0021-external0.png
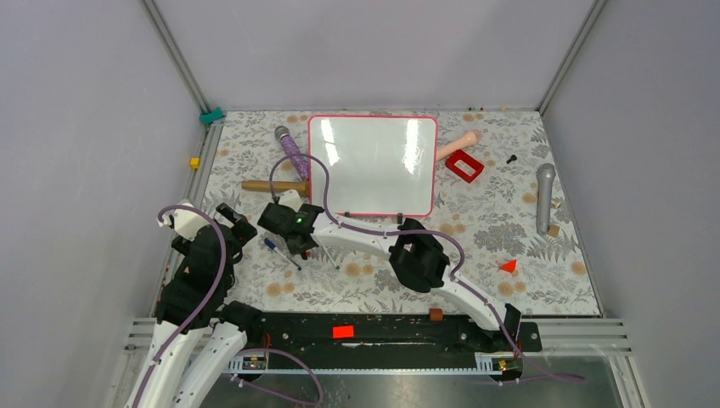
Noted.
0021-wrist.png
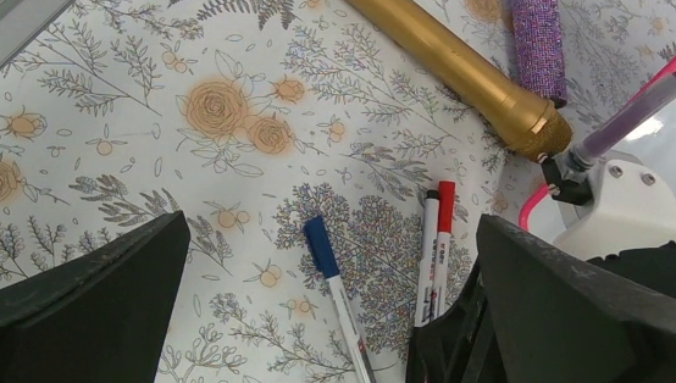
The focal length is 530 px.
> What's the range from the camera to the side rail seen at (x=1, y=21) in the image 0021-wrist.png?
About 0.340 meters.
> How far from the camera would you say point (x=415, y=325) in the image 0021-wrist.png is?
About 0.368 meters.
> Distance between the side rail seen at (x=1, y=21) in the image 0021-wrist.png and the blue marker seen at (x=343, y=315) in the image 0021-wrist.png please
About 0.299 meters.
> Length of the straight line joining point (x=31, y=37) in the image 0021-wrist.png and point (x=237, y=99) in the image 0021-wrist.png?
About 0.139 meters.
